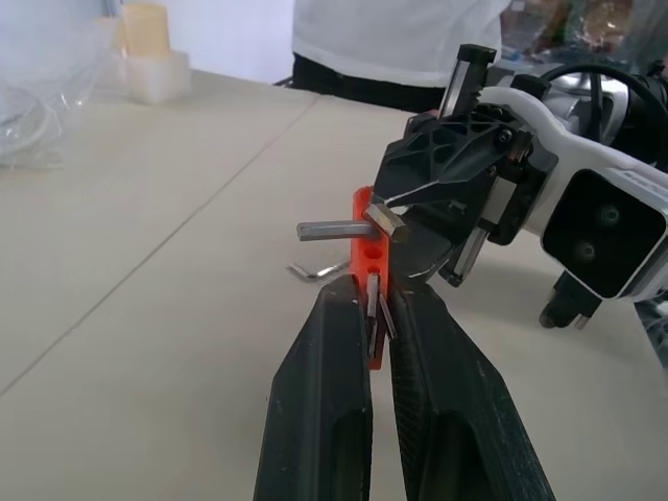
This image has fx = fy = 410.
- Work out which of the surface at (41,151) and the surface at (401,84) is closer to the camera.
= surface at (41,151)
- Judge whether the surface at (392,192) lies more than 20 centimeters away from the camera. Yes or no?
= no
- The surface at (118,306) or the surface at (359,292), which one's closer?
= surface at (359,292)
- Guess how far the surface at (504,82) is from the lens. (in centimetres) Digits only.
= 19.5
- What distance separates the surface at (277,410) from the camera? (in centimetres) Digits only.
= 6.2
